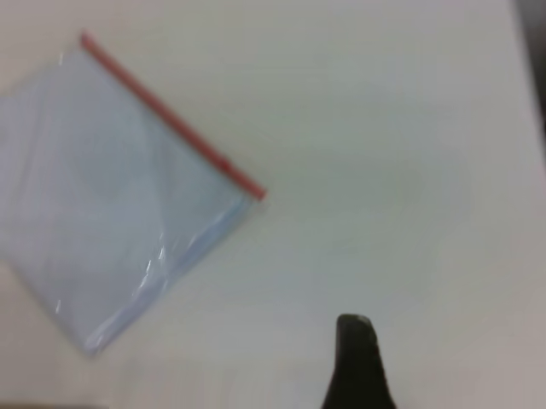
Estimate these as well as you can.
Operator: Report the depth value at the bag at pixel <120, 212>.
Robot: 54 centimeters.
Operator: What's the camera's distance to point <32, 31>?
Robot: 63 centimeters.
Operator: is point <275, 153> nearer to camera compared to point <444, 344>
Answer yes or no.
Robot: No.
